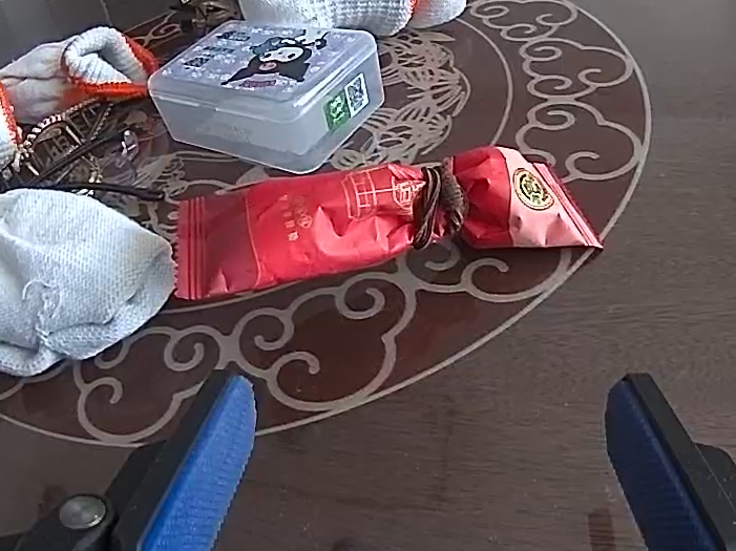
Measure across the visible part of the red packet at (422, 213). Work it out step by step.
True span: about 11.3 cm
Edges: (177, 246), (567, 194)
Span in pixels = sqrt((567 - 177)^2 + (246 - 194)^2) = 393 px
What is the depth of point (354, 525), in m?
0.14
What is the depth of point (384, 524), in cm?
13.9
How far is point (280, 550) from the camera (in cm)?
13.7
